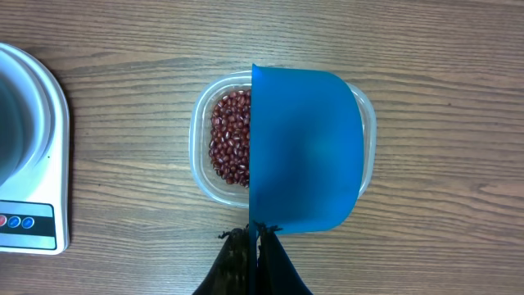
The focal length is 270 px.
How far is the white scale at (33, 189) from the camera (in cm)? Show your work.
Real size ≈ 21.0 cm
Edge pixels: (34, 58), (34, 253)
Size in pixels = 253 − 58 = 195 px
Distance from the camera = focal length × real size / size in pixels = 270 × 21.0 / 195 = 29.1 cm
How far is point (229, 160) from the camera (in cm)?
25.5
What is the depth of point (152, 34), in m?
0.287
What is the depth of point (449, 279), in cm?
32.2
